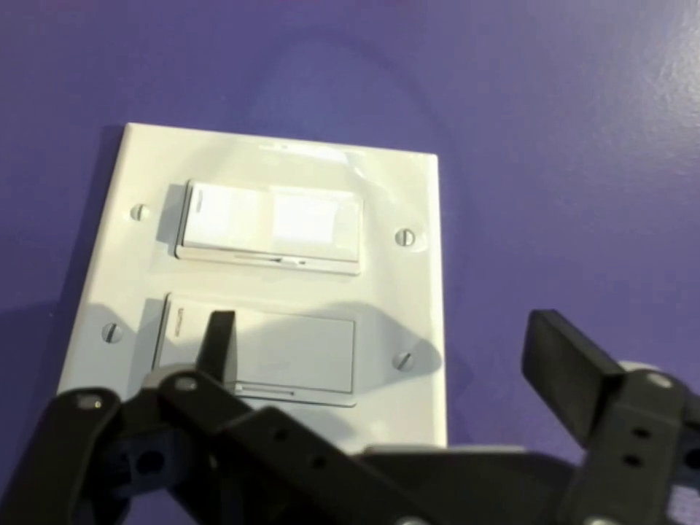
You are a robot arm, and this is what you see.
What is the longest dimension of the light switch near (281, 227)?
My estimate is 6.4 cm.

